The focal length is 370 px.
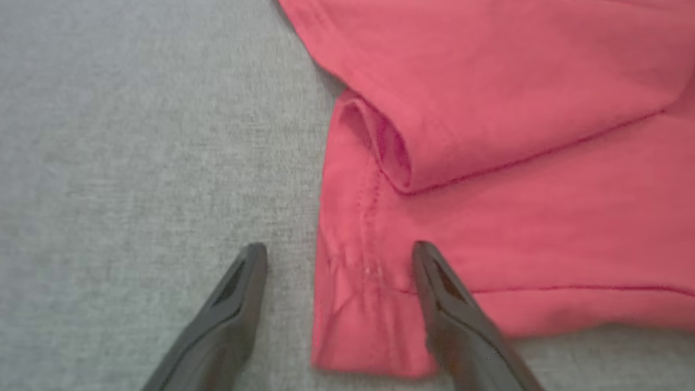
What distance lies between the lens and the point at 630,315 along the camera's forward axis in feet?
0.300

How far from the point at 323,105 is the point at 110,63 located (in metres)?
0.091

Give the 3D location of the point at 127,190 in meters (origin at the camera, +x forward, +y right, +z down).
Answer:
(0.109, -0.066, -0.002)

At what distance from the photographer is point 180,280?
93mm

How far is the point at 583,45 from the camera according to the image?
0.151 metres

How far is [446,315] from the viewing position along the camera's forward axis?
3.11 inches

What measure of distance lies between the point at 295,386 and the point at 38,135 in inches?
4.67

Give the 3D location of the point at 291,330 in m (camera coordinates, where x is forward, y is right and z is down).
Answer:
(0.088, -0.014, 0.033)

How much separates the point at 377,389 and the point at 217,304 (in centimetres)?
4.1

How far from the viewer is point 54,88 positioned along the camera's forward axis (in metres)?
0.139

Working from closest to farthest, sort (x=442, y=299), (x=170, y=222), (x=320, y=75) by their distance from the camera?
(x=442, y=299)
(x=170, y=222)
(x=320, y=75)

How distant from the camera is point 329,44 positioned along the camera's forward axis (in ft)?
0.523

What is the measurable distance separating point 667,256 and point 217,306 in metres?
0.122

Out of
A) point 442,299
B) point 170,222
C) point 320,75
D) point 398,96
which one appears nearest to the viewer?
point 442,299

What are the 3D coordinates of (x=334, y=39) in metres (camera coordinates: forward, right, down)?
(0.161, -0.006, -0.065)

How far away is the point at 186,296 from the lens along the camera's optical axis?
3.56 inches

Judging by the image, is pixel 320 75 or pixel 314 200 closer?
pixel 314 200

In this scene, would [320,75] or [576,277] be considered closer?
[576,277]

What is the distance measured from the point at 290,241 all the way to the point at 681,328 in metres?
0.107

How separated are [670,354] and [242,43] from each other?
7.34 inches

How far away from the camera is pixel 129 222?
0.102 meters

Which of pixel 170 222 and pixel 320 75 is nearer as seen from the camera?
pixel 170 222

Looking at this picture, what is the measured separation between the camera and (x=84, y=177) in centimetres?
11.1
